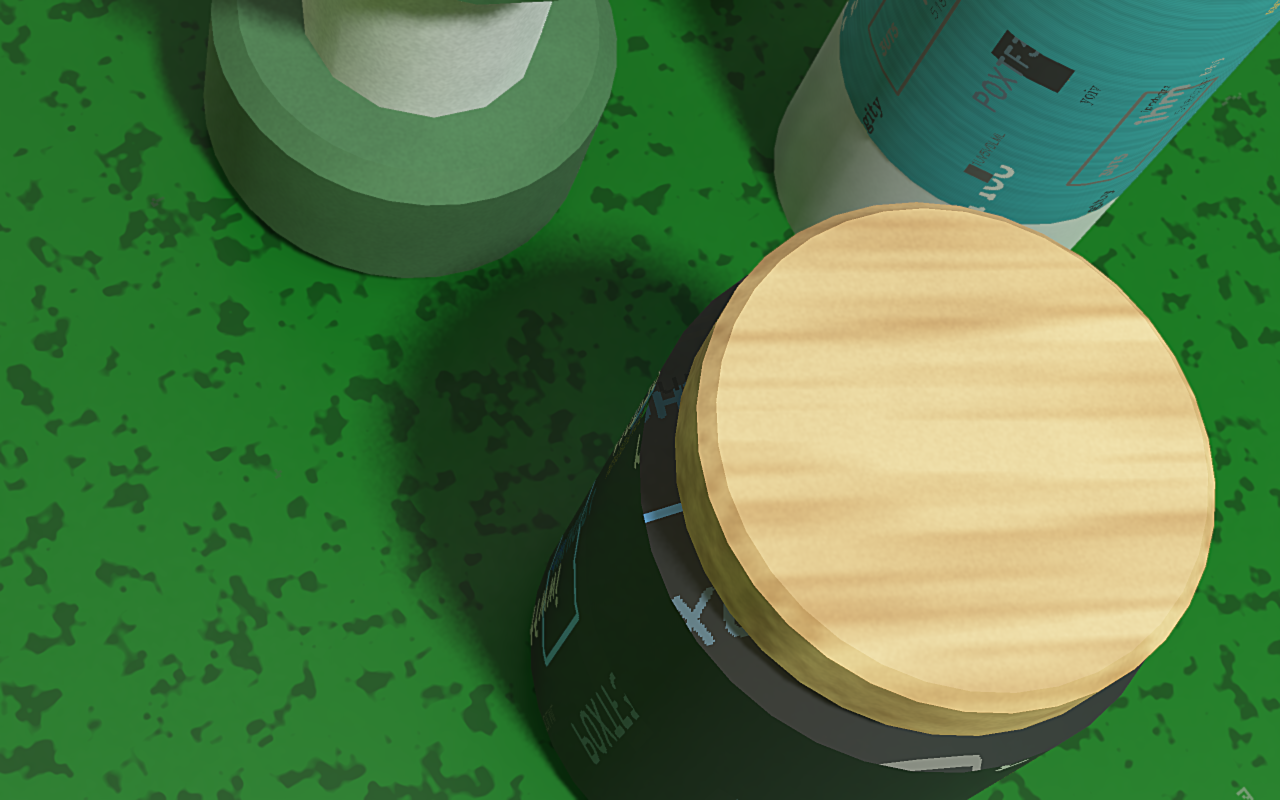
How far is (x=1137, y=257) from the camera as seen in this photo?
0.413m

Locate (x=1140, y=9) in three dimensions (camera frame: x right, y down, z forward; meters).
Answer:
(0.072, -0.056, 0.303)

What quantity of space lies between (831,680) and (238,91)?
0.497 feet

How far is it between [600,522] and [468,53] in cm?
8.2

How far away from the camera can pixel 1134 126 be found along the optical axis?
0.333 metres

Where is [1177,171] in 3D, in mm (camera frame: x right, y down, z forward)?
(109, -46, 424)

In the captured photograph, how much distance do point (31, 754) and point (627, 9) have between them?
18.0 cm

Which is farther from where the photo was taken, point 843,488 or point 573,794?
point 573,794

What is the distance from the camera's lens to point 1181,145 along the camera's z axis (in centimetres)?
42.7

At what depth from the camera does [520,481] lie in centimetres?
36.4

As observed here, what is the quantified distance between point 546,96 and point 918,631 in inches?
5.39

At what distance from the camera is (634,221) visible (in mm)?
390

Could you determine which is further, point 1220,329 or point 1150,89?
point 1220,329

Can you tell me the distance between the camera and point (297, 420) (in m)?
0.359

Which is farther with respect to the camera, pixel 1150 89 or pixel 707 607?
pixel 1150 89

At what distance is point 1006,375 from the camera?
0.272 m

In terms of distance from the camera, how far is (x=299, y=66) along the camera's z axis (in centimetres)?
34.6
